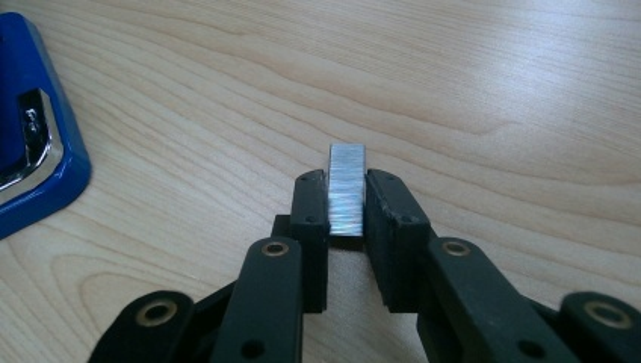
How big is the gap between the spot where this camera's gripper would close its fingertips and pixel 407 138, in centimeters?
3.9

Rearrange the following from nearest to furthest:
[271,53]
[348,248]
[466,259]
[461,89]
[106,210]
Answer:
[466,259]
[348,248]
[106,210]
[461,89]
[271,53]

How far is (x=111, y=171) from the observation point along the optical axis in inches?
5.16

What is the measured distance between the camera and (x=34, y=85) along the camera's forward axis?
0.468 feet

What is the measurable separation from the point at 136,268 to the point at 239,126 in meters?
0.066

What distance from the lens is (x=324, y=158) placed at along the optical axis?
128 mm

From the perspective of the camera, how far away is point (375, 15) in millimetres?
173

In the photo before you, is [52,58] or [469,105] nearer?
[469,105]

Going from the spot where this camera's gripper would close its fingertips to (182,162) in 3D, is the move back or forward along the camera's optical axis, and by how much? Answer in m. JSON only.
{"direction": "forward", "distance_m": 0.019}

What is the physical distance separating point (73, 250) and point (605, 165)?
19.3cm

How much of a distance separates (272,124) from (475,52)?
0.101 m

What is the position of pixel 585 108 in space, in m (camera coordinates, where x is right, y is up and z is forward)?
(0.108, 0.030, 0.133)

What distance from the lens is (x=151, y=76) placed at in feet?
0.521

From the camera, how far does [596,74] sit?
142 millimetres

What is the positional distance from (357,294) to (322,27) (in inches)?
5.27

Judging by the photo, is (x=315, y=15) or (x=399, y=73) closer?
(x=399, y=73)

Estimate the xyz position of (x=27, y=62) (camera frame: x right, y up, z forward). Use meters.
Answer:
(-0.136, 0.055, 0.152)

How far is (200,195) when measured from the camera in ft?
0.402

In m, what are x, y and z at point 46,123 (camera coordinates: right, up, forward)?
(-0.105, 0.022, 0.126)

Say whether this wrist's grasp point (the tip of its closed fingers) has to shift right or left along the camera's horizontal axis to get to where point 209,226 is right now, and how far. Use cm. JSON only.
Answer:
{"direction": "left", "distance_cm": 4.8}

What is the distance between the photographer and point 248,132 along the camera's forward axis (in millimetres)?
137

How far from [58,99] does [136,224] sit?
0.073 metres

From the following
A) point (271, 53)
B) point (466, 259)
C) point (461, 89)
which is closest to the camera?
point (466, 259)

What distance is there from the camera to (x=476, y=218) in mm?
111

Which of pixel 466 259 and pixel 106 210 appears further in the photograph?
pixel 106 210

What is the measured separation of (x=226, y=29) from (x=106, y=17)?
7.5 cm

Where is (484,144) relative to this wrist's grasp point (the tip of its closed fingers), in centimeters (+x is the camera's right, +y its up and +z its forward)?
(5.5, 2.1, 1.4)
